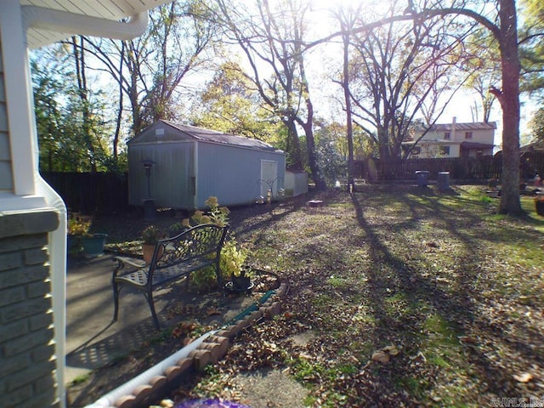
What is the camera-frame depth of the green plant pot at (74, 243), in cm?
561.3
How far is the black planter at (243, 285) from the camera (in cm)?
369.3
